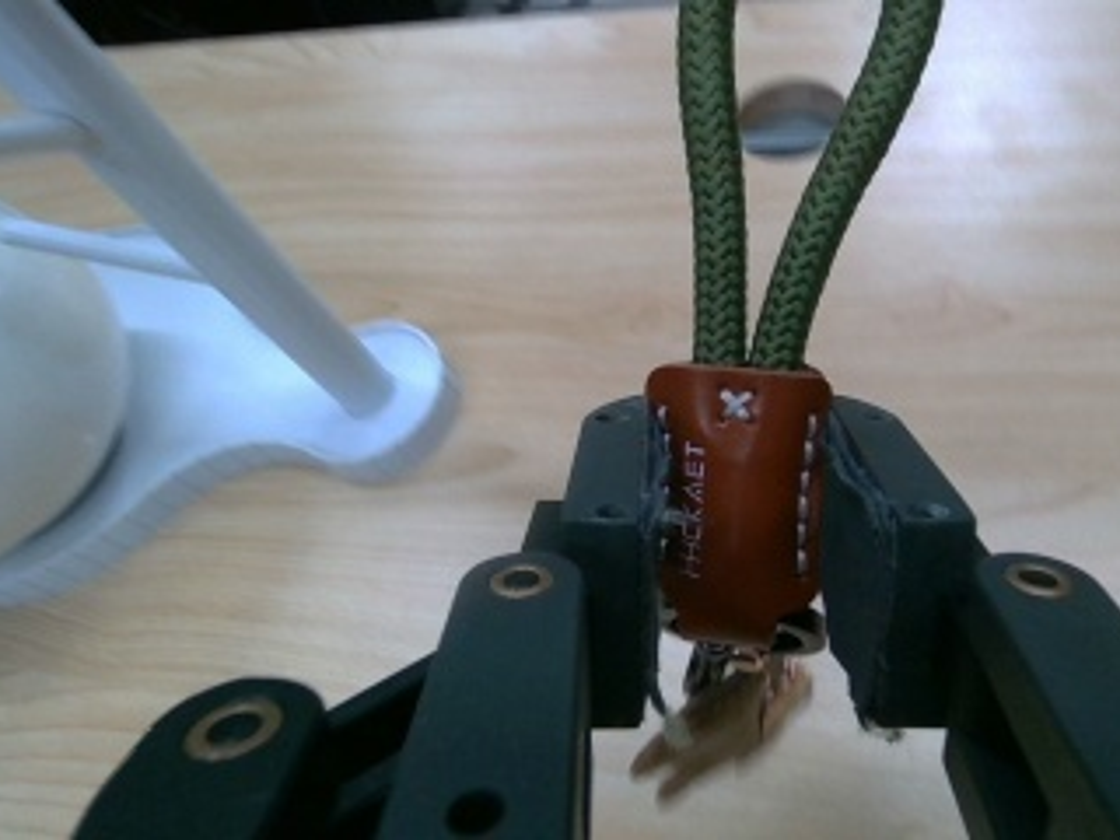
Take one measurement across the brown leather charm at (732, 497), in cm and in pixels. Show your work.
Physical size ≈ 3.0 cm
Endpoints: (724, 641), (741, 368)
Apparent size = √((741 − 724)² + (641 − 368)²) = 274 px
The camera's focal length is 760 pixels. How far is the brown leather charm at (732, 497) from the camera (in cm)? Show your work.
Distance = focal length × physical size ÷ apparent size = 760 × 3.0 ÷ 274 = 8.3 cm
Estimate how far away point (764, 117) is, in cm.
33.0
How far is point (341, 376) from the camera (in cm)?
24.7
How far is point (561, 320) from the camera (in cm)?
28.6
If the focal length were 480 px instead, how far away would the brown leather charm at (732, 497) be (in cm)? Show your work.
Distance = focal length × physical size ÷ apparent size = 480 × 3.0 ÷ 274 = 5.3 cm
